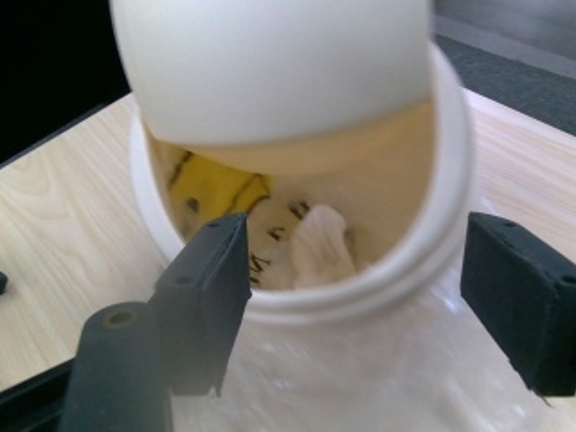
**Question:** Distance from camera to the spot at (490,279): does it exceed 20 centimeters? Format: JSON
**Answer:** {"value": false}

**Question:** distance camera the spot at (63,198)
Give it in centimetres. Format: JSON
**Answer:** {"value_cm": 37.0}

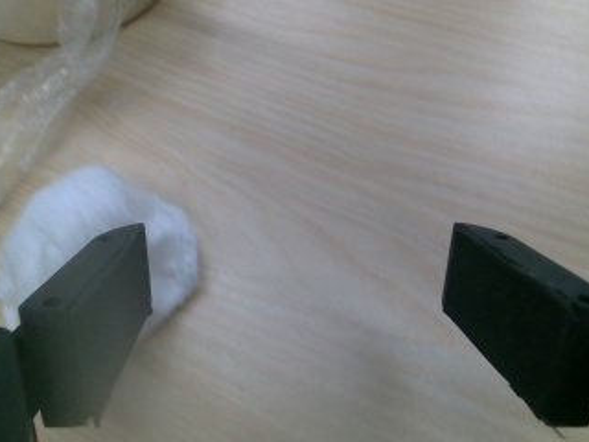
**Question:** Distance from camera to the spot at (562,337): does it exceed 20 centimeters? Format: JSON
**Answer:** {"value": false}

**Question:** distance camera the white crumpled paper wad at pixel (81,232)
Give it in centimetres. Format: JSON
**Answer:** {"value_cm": 11.3}

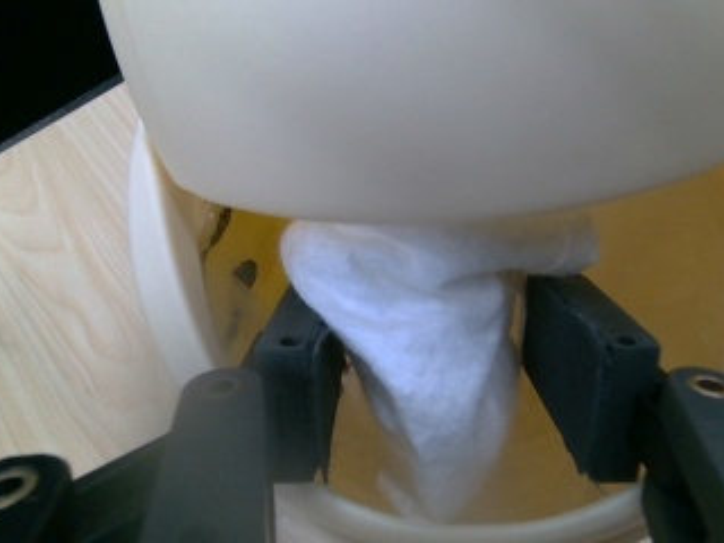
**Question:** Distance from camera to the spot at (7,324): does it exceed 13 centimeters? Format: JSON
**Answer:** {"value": true}

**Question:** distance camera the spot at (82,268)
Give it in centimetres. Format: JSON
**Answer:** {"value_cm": 29.4}

